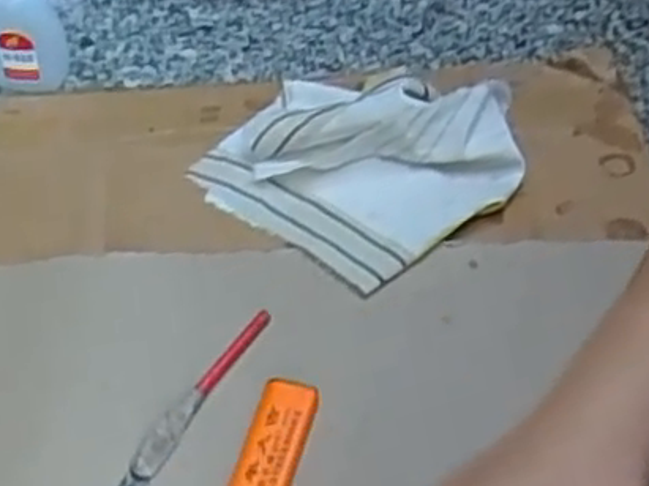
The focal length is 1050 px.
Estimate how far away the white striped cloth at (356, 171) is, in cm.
50.9
